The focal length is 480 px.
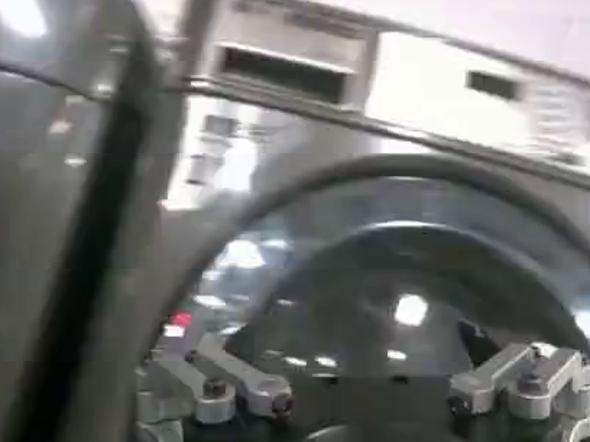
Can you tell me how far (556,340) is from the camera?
51.3cm

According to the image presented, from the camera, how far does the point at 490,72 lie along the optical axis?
54.9 cm

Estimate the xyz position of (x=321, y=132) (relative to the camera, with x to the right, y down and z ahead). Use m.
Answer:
(0.030, -0.098, 0.528)

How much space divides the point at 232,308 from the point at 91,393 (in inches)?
6.46

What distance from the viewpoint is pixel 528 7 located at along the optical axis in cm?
160.5

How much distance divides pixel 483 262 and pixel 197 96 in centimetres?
36.8

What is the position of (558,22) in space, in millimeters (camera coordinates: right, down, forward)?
(929, -700, 1603)

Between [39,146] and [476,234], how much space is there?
479mm

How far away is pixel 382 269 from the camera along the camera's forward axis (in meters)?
0.531

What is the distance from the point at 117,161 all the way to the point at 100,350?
8.26 inches

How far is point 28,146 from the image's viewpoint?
0.522m

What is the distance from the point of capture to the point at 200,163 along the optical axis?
52.2 cm

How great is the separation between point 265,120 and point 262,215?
0.106m

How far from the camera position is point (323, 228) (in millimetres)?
518

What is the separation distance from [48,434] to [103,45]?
42.2 cm

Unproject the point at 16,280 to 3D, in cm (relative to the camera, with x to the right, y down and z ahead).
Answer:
(-27.9, 6.0, 50.5)

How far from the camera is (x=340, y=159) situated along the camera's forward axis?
524mm

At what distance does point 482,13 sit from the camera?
1.594 m
